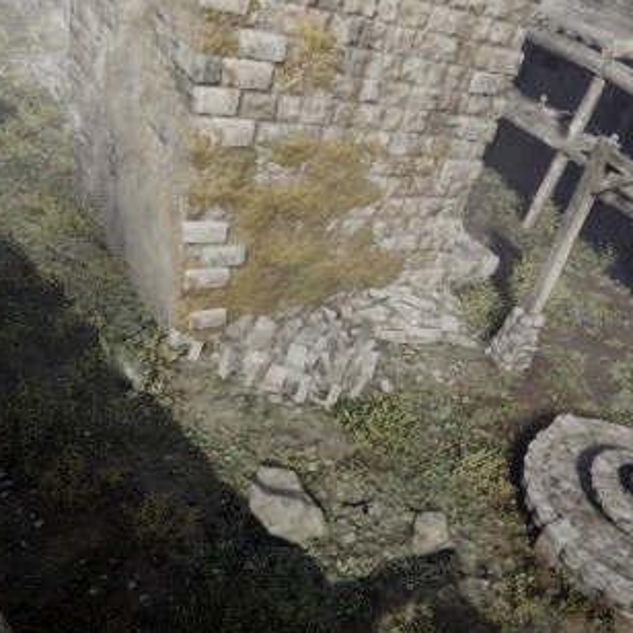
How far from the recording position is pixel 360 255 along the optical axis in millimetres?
13285

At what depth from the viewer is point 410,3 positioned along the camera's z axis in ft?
35.1

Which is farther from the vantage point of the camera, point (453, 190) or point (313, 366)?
point (453, 190)

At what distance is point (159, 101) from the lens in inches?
439

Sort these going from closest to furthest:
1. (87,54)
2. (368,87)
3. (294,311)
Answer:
(368,87), (294,311), (87,54)

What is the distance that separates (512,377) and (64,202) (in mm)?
10481

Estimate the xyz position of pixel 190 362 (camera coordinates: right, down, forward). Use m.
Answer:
(-2.10, 0.87, 12.02)

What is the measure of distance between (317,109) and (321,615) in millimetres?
7595

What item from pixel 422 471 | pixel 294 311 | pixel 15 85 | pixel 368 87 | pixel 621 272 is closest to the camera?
pixel 422 471

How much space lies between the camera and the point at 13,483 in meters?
9.14

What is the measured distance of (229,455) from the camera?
33.3ft

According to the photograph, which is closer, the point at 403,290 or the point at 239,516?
the point at 239,516

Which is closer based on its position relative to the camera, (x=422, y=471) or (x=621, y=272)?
(x=422, y=471)

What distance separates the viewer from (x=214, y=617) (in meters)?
7.80

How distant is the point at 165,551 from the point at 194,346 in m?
4.40

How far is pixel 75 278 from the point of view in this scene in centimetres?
1369

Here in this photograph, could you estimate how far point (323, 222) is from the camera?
1238 cm

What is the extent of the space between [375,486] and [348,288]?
190 inches

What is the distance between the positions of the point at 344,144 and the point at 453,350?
15.5 ft

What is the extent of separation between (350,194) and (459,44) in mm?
3122

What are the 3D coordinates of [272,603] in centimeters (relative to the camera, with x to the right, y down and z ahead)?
(-48, 324, 728)

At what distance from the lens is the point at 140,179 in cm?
1243

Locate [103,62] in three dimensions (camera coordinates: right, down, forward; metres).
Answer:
(-3.58, -4.37, 13.13)
